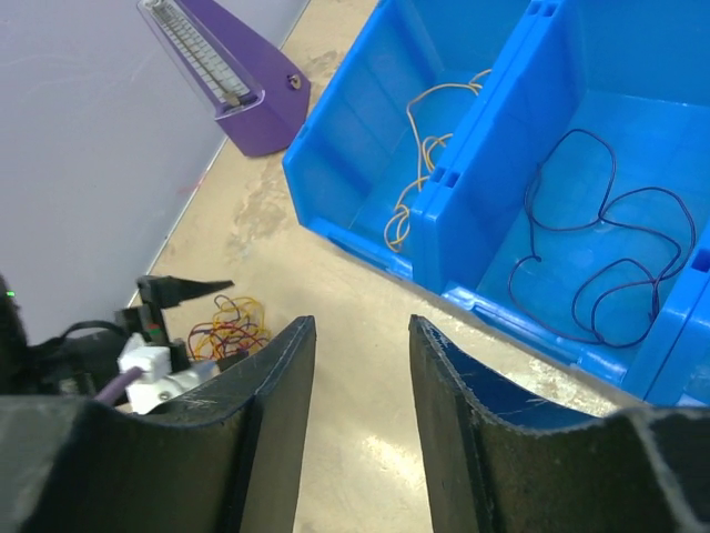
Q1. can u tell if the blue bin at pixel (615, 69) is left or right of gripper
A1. For the blue bin at pixel (615, 69), it's right.

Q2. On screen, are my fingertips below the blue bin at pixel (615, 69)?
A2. Yes.

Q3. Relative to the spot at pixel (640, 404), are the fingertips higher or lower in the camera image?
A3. The fingertips are higher in the camera image.

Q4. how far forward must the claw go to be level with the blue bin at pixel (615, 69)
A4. Something like 0.257 m.

